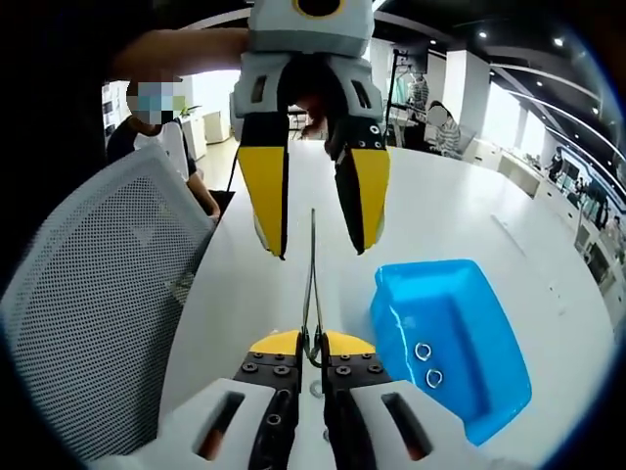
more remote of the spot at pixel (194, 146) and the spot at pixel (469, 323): spot at pixel (194, 146)
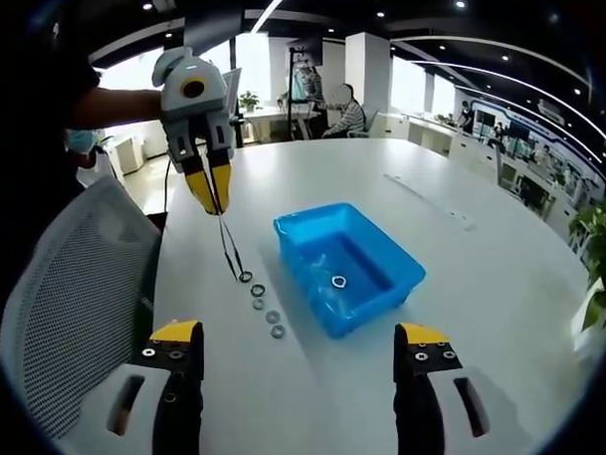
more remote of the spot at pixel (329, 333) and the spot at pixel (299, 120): spot at pixel (299, 120)
